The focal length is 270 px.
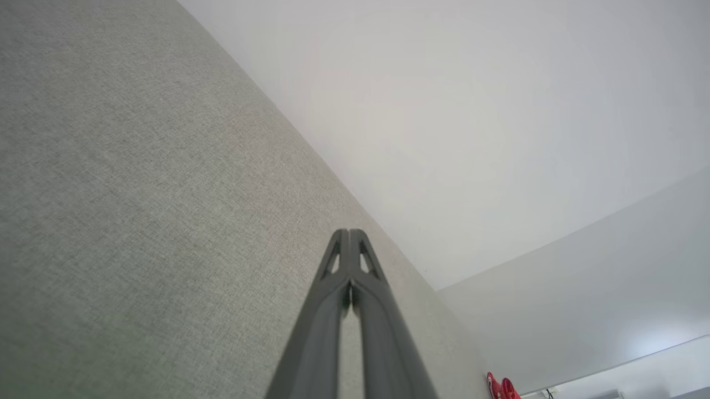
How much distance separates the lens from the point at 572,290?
31.06 inches

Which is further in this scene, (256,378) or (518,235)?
(518,235)

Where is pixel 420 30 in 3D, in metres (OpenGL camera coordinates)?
(0.123, 0.302, -0.503)

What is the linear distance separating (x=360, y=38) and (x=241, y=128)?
34.0 centimetres

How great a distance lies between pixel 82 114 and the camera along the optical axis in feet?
0.579

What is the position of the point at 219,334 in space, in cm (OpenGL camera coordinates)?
(-8.9, -9.4, -17.6)

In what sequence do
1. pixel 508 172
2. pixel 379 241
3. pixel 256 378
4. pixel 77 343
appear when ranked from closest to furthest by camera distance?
pixel 77 343 → pixel 256 378 → pixel 379 241 → pixel 508 172

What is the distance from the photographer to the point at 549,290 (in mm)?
813

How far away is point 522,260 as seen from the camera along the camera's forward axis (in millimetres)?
773

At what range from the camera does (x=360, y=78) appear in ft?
1.846

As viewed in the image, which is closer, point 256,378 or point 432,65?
point 256,378

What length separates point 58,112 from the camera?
0.165m

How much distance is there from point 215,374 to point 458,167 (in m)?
0.612

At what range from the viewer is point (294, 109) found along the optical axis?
23.67 inches

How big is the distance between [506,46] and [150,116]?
1.870ft

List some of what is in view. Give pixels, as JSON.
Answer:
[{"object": "garment", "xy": [497, 388]}]

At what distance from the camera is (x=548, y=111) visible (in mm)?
555

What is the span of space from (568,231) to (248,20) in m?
0.915
